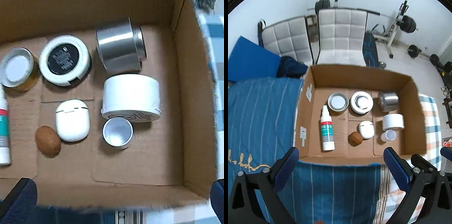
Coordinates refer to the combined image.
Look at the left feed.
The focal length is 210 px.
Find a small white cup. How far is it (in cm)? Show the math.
Pixel: (117, 133)
Opposite edges: (102, 132), (133, 132)
Span in the image = 133 - 102 = 31 px
Real span: about 3.5 cm
Depth = focal length * real span / span in the image = 210 * 3.5 / 31 = 23.7 cm
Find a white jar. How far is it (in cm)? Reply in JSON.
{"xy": [131, 93], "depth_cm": 21.7}
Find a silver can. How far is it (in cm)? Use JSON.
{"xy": [121, 45], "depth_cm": 23.1}
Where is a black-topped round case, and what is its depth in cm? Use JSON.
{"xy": [64, 59], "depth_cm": 27.9}
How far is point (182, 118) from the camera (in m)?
0.271
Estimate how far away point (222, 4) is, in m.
1.103
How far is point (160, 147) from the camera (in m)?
0.268
